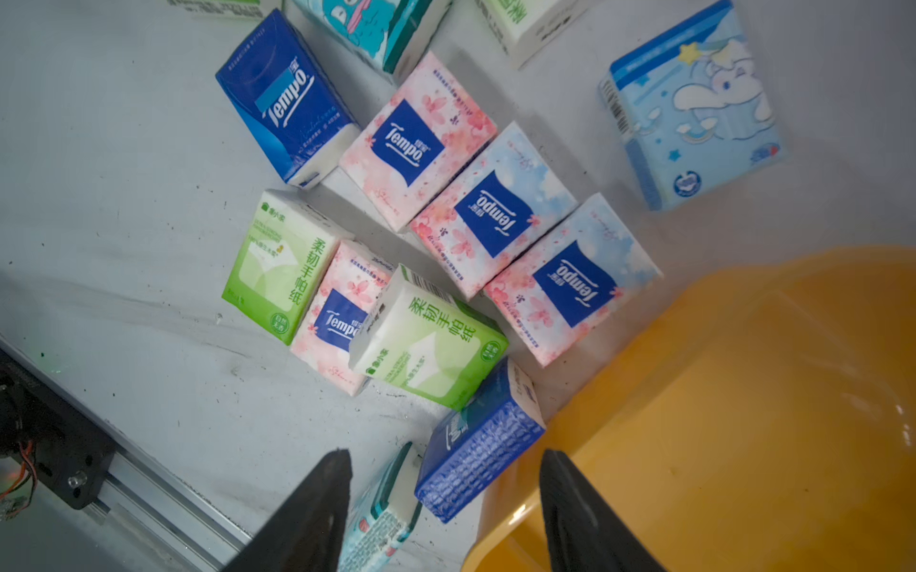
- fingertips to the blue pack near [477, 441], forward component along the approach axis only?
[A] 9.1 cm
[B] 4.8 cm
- [B] 4.8 cm
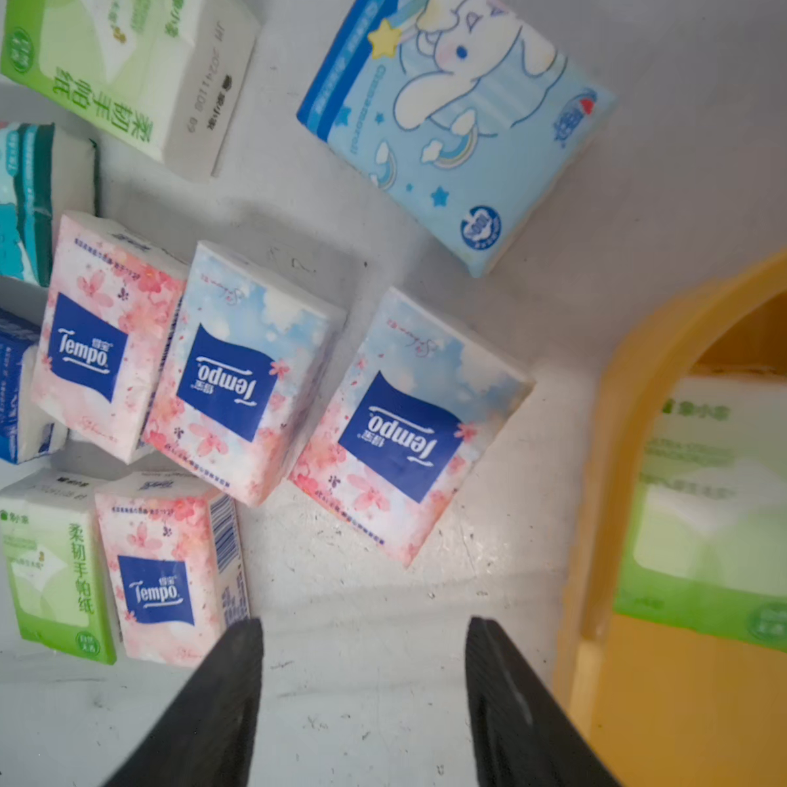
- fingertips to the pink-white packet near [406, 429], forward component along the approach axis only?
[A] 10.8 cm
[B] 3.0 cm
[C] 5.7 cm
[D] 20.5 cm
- [C] 5.7 cm
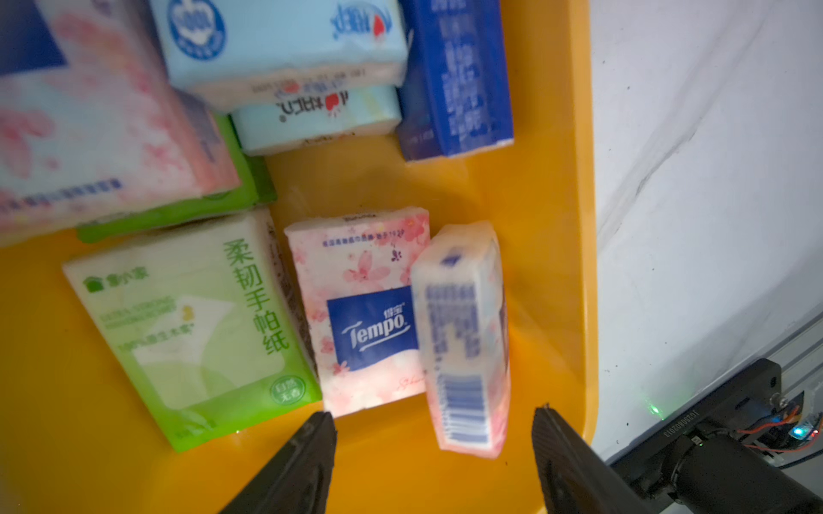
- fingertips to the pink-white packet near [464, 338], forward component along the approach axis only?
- 0.9 cm
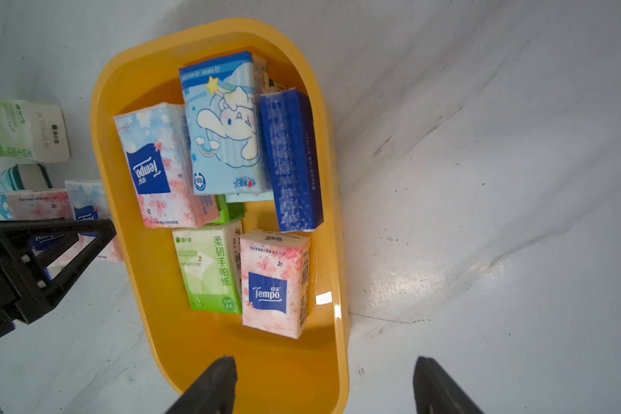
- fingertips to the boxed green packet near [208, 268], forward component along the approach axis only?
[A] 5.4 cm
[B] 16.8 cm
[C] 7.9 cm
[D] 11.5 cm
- [D] 11.5 cm
